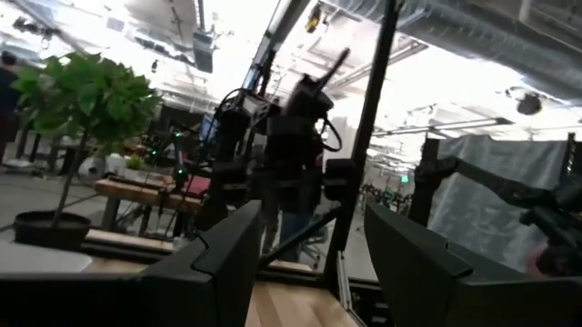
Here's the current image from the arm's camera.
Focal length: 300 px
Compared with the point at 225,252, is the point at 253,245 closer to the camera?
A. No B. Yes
A
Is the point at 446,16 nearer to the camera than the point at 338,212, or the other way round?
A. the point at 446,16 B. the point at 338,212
B
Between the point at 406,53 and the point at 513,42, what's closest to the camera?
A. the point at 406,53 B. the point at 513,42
B
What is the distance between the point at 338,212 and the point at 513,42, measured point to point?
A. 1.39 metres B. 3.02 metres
B
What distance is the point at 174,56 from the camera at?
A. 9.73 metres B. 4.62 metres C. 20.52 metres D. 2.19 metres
B
